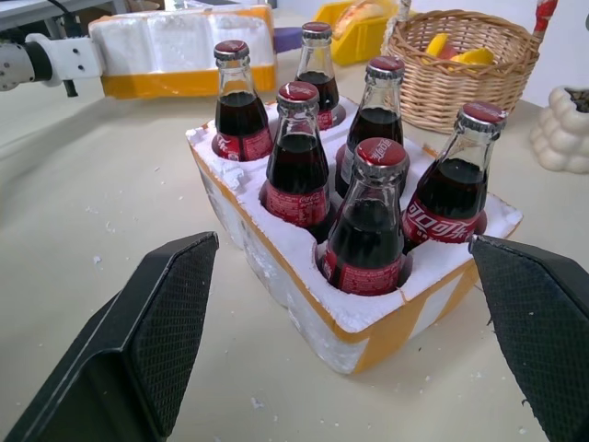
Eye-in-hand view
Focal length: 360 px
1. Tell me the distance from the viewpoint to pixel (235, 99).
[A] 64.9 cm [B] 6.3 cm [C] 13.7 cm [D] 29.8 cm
D
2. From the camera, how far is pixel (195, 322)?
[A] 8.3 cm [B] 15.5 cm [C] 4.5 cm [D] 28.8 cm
A
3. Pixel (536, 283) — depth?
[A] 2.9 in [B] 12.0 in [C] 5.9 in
A
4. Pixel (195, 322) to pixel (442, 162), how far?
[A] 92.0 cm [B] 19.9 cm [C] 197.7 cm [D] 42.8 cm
B
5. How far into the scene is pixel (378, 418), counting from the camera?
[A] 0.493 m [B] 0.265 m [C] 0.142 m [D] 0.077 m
B
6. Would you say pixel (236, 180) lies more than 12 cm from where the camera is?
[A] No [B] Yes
B
